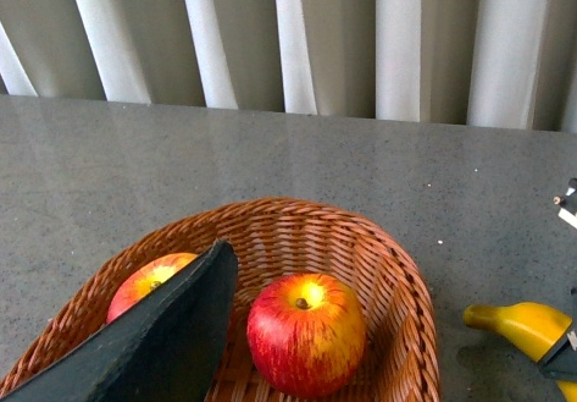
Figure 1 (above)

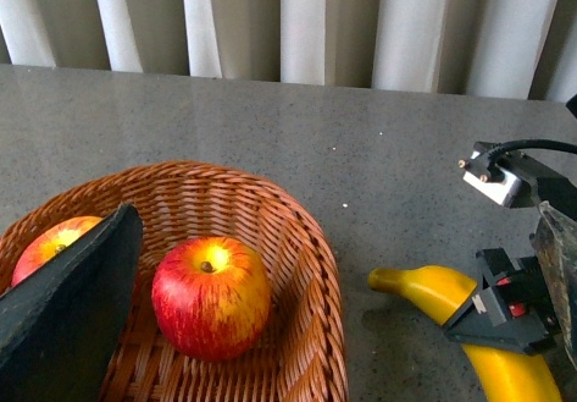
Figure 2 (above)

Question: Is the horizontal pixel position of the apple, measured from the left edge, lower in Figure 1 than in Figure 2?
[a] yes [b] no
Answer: b

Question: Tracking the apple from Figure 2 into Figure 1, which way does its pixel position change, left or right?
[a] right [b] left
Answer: a

